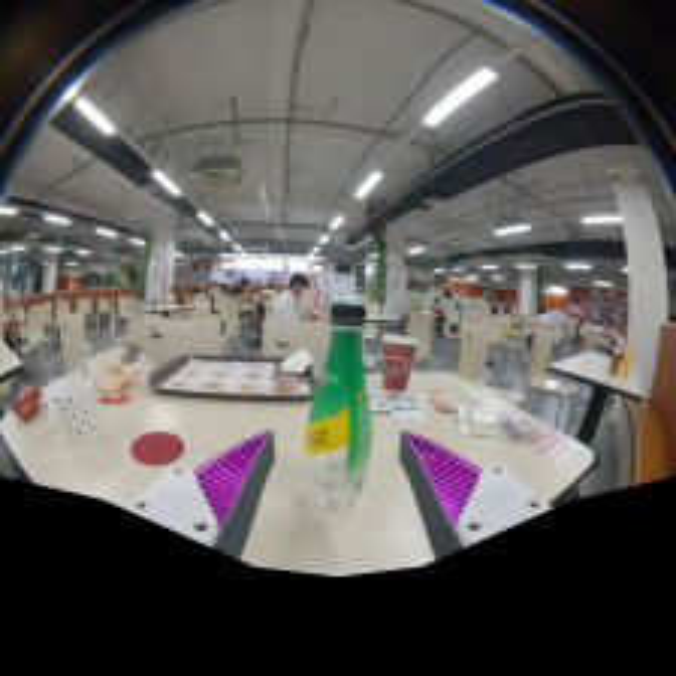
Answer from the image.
Operator: what's the gap in depth from the pale round table at x=285, y=454 to the flat tray at x=233, y=378
(Unit: inches)
Robot: 10.0in
Operator: Any idea how far the red round coaster at x=158, y=448 is from the pale round table at x=285, y=454 in inches?
Robot: 7.5in
Operator: Which is nearer to us in this shot, the spot at x=490, y=258 or the red cup at x=396, y=366?
Robot: the red cup at x=396, y=366
Operator: what is distance of the red round coaster at x=158, y=448 to the camera
(Unit: inches)
Robot: 11.1in
